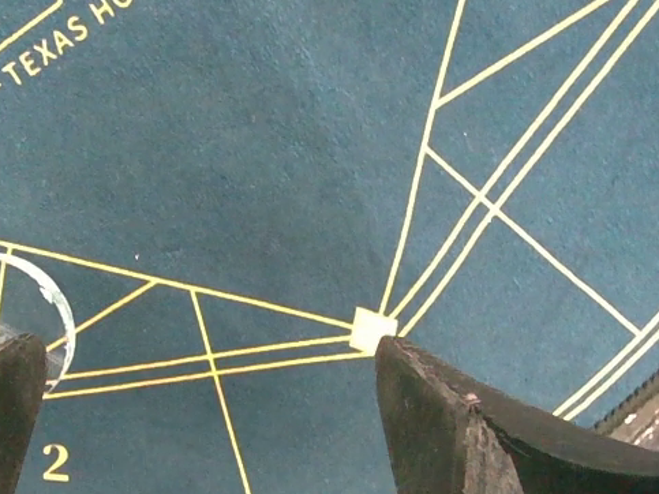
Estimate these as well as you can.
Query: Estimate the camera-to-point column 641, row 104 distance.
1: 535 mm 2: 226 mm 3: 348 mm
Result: 2
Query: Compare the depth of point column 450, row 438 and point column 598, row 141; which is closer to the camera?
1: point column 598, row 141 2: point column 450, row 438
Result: 2
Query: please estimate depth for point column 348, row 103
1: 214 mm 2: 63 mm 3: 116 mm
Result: 1
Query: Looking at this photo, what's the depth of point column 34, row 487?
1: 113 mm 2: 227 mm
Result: 2
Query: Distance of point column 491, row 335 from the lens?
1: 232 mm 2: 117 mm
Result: 1
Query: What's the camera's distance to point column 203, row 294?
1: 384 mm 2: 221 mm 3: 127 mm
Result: 2
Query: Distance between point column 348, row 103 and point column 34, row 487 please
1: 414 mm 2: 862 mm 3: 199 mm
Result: 3
